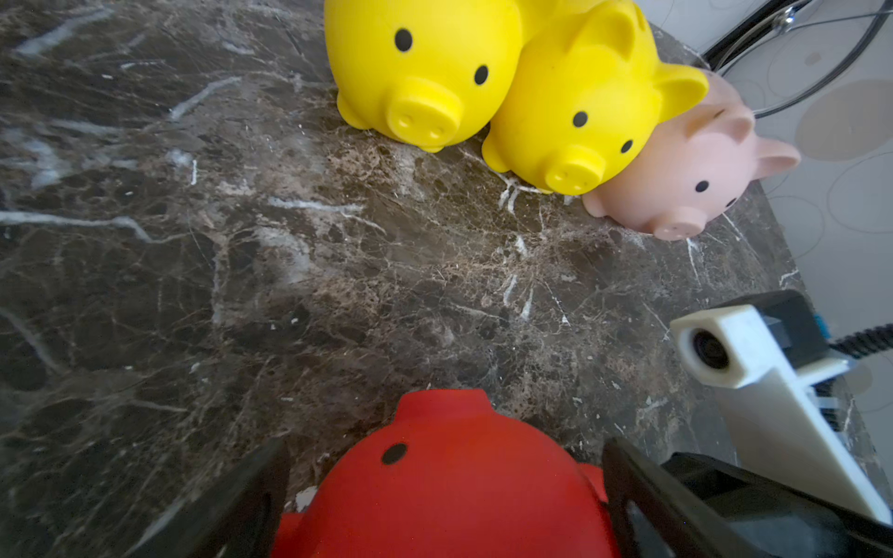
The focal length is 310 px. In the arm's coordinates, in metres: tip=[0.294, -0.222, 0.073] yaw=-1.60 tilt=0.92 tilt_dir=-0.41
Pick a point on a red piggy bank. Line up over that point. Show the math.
Red piggy bank: pixel (507, 508)
Going straight down, the gripper lands at: (382, 437)
Offset right in the picture ≈ 0.005 m
Offset up in the picture ≈ -0.008 m
Picture right, in the arm's axes = (cos(yaw), sin(yaw)) = (cos(-1.60), sin(-1.60)) = (-0.029, -1.000)
Picture up, in the arm's axes = (-sin(yaw), cos(yaw)) = (1.000, -0.029)
Move = offset right × picture right + offset up × picture up = 0.005 × (-0.029, -1.000) + (-0.008) × (1.000, -0.029) = (-0.008, -0.005) m
Target = tip + move = (0.294, -0.222) + (-0.008, -0.005) = (0.286, -0.227) m
Length of the move = √((-0.008)² + (-0.005)²) = 0.009 m
Already lined up (within 0.02 m)? 0.009 < 0.02, so yes
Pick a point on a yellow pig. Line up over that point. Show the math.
Yellow pig: pixel (593, 91)
Going straight down, the gripper lands at: (382, 437)
Offset right in the picture ≈ 0.075 m
Offset up in the picture ≈ 0.155 m
Picture right, in the arm's axes = (cos(yaw), sin(yaw)) = (cos(-1.60), sin(-1.60)) = (-0.029, -1.000)
Picture up, in the arm's axes = (-sin(yaw), cos(yaw)) = (1.000, -0.029)
Move = offset right × picture right + offset up × picture up = 0.075 × (-0.029, -1.000) + 0.155 × (1.000, -0.029) = (0.153, -0.079) m
Target = tip + move = (0.294, -0.222) + (0.153, -0.079) = (0.447, -0.301) m
Length of the move = √(0.153² + (-0.079)²) = 0.172 m
Already lined up (within 0.02 m)? 0.172 ≥ 0.02, so no
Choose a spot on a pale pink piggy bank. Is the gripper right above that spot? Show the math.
Pale pink piggy bank: pixel (705, 154)
Going straight down, the gripper lands at: (382, 437)
Offset right in the picture ≈ 0.172 m
Offset up in the picture ≈ 0.151 m
Picture right, in the arm's axes = (cos(yaw), sin(yaw)) = (cos(-1.60), sin(-1.60)) = (-0.029, -1.000)
Picture up, in the arm's axes = (-sin(yaw), cos(yaw)) = (1.000, -0.029)
Move = offset right × picture right + offset up × picture up = 0.172 × (-0.029, -1.000) + 0.151 × (1.000, -0.029) = (0.146, -0.176) m
Target = tip + move = (0.294, -0.222) + (0.146, -0.176) = (0.440, -0.398) m
Length of the move = √(0.146² + (-0.176)²) = 0.229 m
Lined up (within 0.02 m)? 0.229 ≥ 0.02, so no
